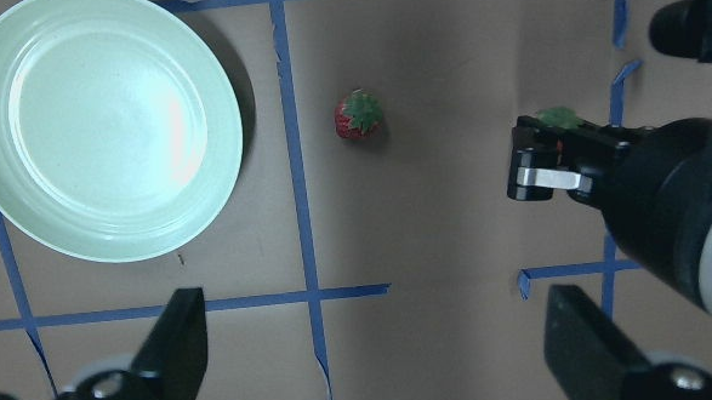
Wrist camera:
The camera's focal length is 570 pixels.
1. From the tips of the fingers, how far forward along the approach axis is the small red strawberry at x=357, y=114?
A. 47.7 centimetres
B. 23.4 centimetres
B
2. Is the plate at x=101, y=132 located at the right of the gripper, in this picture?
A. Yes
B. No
B
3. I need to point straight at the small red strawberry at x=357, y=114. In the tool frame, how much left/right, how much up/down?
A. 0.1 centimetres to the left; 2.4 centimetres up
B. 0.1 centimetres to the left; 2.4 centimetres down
A
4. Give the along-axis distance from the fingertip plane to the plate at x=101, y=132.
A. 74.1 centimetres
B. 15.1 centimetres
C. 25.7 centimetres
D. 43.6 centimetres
C
